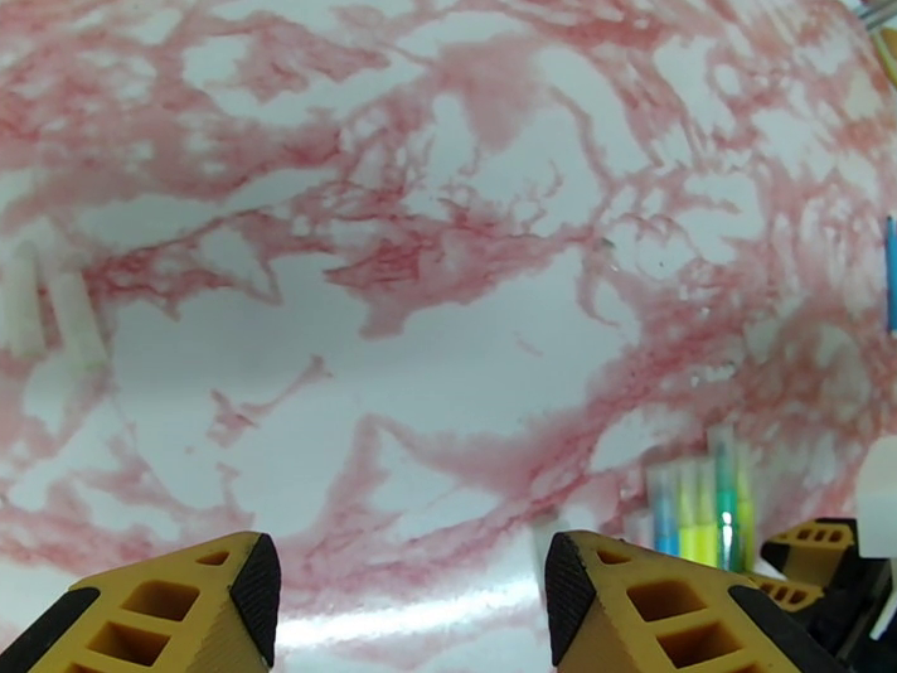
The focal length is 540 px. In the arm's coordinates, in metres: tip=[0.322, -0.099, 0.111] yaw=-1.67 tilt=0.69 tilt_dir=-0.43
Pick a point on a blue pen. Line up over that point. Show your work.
Blue pen: pixel (660, 474)
Where the gripper would land: (342, 472)
Offset right in the picture ≈ 0.153 m
Offset up in the picture ≈ -0.014 m
Picture right, in the arm's axes = (cos(yaw), sin(yaw)) = (cos(-1.67), sin(-1.67)) = (-0.099, -0.995)
Picture up, in the arm's axes = (-sin(yaw), cos(yaw)) = (0.995, -0.099)
Move = offset right × picture right + offset up × picture up = 0.153 × (-0.099, -0.995) + (-0.014) × (0.995, -0.099) = (-0.029, -0.151) m
Target = tip + move = (0.322, -0.099) + (-0.029, -0.151) = (0.293, -0.250) m
Distance to move = √((-0.029)² + (-0.151)²) = 0.154 m
Lined up before moving (within 0.02 m)? 0.154 ≥ 0.02, so no
